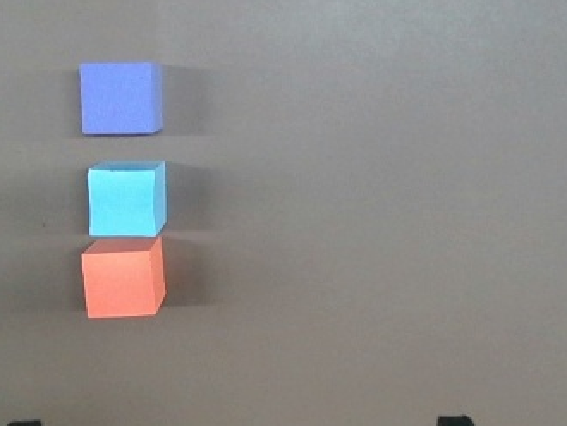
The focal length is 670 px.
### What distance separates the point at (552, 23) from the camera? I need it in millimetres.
The point at (552, 23) sits about 613 millimetres away.

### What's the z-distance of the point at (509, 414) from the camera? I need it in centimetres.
Maybe 69.5 centimetres.

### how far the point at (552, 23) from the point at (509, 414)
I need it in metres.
Approximately 0.396 metres.

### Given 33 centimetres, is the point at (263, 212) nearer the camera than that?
no

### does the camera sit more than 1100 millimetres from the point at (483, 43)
no

